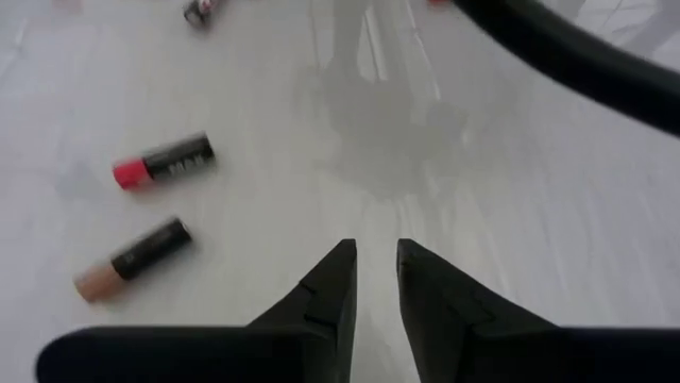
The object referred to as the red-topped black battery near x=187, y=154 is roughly 4.9 centimeters long.
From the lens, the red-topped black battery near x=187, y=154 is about 18.2 centimeters away.
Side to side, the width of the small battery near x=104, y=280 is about 1.3 centimeters.
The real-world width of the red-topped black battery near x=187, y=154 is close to 1.5 centimeters.
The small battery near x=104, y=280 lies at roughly 15.0 centimeters from the camera.
